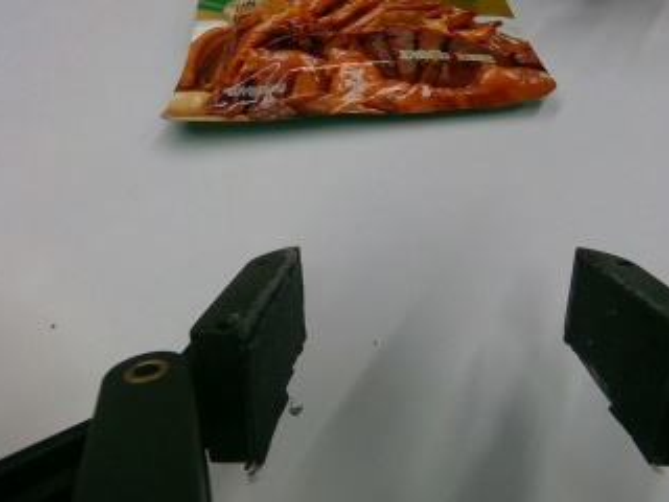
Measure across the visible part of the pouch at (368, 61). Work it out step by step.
True span ≈ 16.3 cm
Opposite edges: (187, 61), (540, 61)
Span in pixels = 540 - 187 = 353 px
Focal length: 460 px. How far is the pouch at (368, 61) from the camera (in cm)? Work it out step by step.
Depth = focal length × true span / span in pixels = 460 × 16.3 / 353 = 21.2 cm
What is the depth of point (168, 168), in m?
0.18
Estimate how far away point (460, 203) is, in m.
0.16
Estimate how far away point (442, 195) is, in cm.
16.7
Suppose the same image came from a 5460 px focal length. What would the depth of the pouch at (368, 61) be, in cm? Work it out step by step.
Depth = focal length × true span / span in pixels = 5460 × 16.3 / 353 = 252.1 cm
